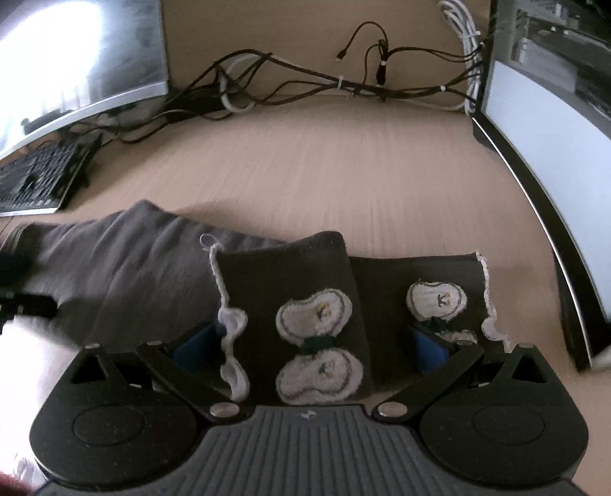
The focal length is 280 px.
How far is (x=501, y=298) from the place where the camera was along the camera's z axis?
166 millimetres

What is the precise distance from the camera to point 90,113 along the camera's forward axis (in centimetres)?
26.4

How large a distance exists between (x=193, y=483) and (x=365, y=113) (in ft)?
1.39

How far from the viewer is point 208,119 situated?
0.39m

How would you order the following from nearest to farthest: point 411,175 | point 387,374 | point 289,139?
point 387,374, point 411,175, point 289,139

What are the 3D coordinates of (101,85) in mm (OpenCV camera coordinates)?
(-264, -215, 237)

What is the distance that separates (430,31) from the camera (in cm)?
29.7

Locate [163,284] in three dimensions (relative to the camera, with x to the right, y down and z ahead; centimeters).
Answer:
(-9.9, 1.9, 17.4)

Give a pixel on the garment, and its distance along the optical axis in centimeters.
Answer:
[126,267], 18.0 centimeters

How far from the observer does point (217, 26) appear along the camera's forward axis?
339 mm

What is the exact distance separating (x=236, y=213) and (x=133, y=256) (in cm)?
9.5

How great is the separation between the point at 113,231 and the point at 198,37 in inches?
15.24

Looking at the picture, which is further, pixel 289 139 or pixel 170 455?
pixel 289 139

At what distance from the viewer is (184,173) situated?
28.8cm

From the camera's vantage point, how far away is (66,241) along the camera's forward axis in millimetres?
206

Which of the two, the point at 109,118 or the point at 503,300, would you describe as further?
the point at 109,118

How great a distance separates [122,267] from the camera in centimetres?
17.9

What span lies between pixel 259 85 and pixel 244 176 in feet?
0.76
